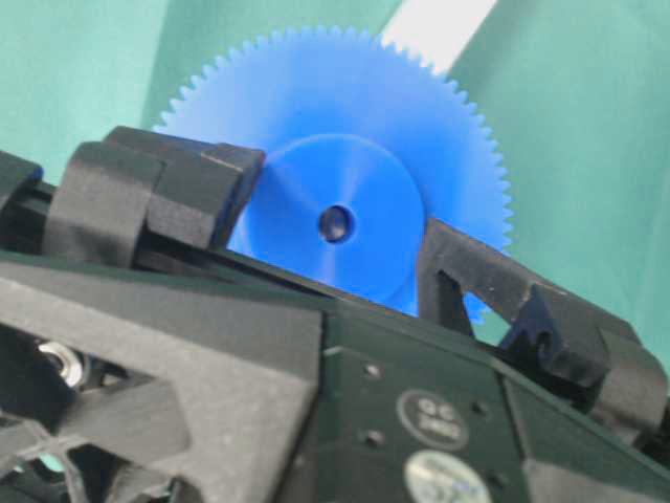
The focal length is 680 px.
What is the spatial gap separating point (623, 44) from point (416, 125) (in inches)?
5.40

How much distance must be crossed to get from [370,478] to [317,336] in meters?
0.03

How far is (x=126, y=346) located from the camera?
9.1 centimetres

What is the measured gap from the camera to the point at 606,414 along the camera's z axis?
0.12 meters

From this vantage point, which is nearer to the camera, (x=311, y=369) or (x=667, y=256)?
(x=311, y=369)

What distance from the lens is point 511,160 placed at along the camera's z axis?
267 millimetres

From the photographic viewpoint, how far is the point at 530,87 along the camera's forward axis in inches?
10.44

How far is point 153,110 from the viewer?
0.26m

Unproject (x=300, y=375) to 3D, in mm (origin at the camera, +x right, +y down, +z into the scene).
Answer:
(-4, 15, 88)

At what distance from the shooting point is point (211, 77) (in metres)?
0.17

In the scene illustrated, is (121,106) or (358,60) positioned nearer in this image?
(358,60)

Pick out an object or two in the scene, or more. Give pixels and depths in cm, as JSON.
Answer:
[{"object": "gear", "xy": [345, 93], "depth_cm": 17.3}]

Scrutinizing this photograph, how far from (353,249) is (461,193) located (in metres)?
0.03

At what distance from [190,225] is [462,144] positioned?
8.6cm

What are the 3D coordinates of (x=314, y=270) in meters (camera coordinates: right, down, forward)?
(-0.004, 0.003, 0.177)

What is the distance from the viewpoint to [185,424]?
91 millimetres

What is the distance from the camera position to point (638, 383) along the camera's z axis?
0.12 metres

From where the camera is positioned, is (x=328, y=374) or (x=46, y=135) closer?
(x=328, y=374)
